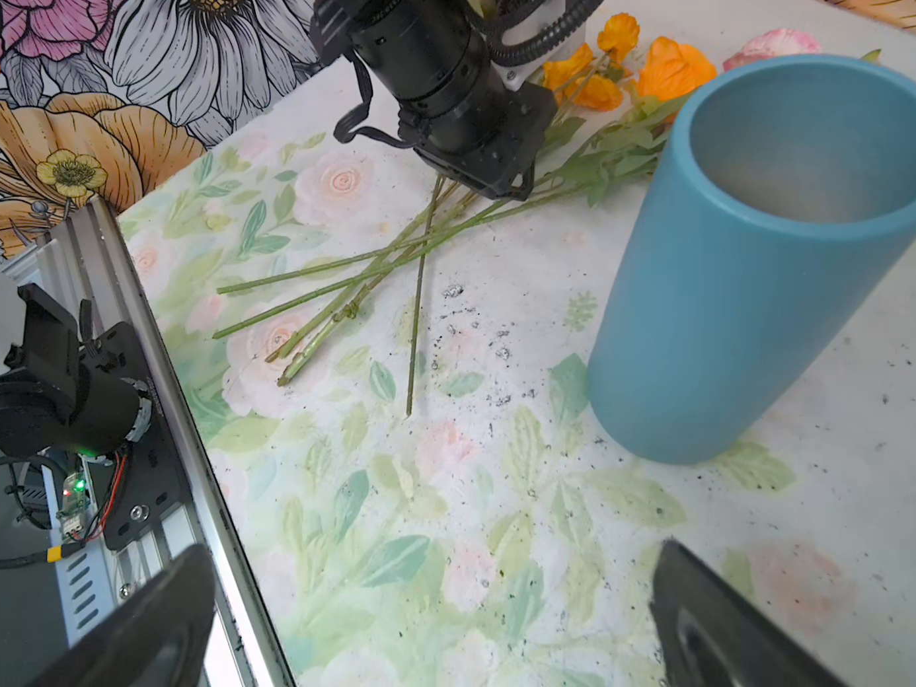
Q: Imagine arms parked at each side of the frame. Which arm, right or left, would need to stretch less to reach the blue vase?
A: right
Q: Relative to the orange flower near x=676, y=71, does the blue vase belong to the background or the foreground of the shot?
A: the foreground
